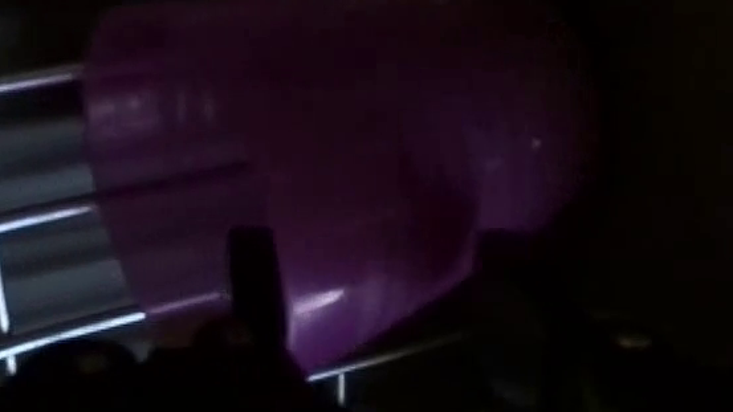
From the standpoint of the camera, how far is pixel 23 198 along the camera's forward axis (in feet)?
0.675

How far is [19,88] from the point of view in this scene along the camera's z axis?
19.4cm

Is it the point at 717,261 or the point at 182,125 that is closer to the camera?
the point at 182,125

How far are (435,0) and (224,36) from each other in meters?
0.043

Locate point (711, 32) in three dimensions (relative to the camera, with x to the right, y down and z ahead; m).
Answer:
(0.058, -0.030, 0.180)

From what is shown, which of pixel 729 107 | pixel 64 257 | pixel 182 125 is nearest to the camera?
pixel 182 125

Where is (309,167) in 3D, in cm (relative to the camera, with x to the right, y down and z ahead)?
(-1.0, -0.6, 16.0)

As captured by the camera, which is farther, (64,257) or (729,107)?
(64,257)

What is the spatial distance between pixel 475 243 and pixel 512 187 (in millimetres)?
13

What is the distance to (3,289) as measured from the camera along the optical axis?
0.688 feet

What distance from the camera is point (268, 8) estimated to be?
17.1cm

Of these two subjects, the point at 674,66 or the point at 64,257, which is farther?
the point at 64,257

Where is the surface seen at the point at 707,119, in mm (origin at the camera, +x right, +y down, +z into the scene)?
(59, -15, 185)

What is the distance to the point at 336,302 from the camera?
16.3cm

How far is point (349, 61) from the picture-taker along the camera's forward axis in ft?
0.554

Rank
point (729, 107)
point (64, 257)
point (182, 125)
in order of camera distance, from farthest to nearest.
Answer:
point (64, 257) > point (729, 107) > point (182, 125)

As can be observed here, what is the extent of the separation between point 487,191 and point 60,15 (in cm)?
9.3

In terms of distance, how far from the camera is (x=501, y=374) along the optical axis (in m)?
0.151

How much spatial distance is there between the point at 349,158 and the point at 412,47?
25 millimetres

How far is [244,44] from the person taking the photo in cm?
16.3

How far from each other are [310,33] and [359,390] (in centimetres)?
13.2

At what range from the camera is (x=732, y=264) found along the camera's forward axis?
18.4 cm
